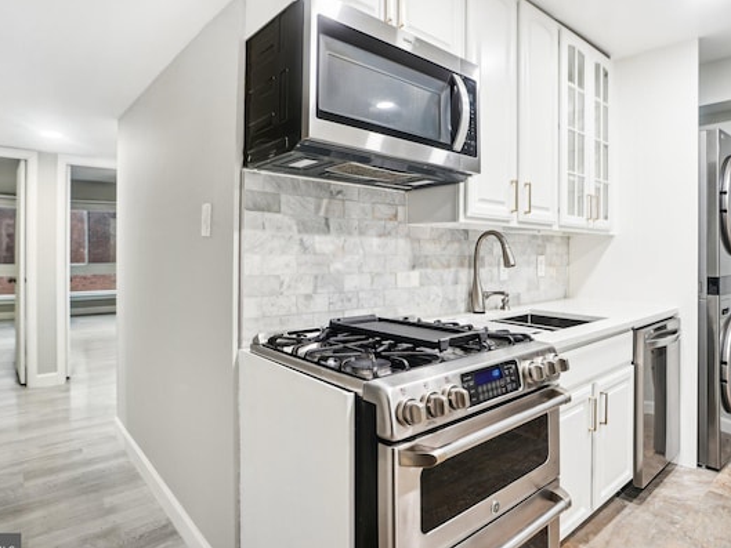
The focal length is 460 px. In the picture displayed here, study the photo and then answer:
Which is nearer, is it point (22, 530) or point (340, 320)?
point (340, 320)

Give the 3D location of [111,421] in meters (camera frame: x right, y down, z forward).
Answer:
(-1.93, 1.12, 3.52)

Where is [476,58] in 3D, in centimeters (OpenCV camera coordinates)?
(45, -88, 187)

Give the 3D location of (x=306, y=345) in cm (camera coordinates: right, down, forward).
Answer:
(-19, 22, 145)

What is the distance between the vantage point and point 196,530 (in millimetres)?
1942

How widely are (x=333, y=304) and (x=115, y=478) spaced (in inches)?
72.5

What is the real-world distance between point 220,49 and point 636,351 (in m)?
2.30

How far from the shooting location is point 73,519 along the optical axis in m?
2.22

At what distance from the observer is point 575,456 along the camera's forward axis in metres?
1.85

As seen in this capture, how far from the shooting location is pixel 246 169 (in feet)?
5.29

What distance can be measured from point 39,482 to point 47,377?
218 cm

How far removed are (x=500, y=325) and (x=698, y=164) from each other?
1530 millimetres

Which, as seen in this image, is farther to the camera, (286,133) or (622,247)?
(622,247)

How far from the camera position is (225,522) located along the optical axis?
1.71 meters

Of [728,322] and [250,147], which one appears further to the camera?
[728,322]

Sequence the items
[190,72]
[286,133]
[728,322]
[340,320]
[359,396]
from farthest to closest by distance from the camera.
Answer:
[728,322], [190,72], [340,320], [286,133], [359,396]

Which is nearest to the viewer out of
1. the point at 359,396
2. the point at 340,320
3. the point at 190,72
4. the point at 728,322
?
the point at 359,396

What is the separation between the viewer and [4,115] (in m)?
3.15

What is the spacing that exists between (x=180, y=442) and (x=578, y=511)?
5.72ft

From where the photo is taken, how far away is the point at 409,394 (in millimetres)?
1071

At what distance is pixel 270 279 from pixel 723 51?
3047mm

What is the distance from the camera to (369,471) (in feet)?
3.57

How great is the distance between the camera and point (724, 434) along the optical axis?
8.53ft
